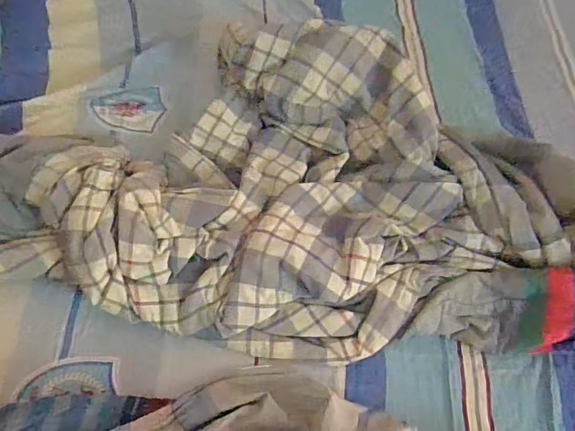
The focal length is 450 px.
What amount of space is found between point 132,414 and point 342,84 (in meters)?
0.684

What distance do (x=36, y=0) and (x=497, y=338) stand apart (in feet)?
3.989

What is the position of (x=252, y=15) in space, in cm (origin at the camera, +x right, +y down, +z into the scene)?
(-8.3, -45.1, 107.7)

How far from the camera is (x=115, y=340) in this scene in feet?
2.334

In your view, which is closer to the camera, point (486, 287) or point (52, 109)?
point (486, 287)

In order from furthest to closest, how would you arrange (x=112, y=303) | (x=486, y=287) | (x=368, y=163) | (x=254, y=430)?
(x=368, y=163)
(x=486, y=287)
(x=112, y=303)
(x=254, y=430)

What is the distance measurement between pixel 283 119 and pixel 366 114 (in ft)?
0.517

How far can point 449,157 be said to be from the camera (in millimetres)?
834

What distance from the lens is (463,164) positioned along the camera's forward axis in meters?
0.804

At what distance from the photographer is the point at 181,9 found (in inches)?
42.96

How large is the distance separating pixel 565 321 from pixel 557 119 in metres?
0.532

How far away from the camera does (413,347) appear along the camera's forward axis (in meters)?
0.741

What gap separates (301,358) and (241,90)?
54.9 cm

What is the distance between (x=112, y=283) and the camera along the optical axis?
2.237ft

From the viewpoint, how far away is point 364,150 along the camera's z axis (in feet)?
2.847

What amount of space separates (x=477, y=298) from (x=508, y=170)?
22.1 cm

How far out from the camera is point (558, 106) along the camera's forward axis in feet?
3.498

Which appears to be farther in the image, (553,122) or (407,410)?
(553,122)

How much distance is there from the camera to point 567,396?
0.727m

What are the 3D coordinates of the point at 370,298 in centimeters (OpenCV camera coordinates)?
(13.4, 13.8, 72.5)

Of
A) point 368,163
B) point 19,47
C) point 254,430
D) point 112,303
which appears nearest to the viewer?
point 254,430

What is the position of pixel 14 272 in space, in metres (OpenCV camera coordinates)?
(-0.454, 0.096, 0.706)

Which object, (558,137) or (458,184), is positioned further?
(558,137)
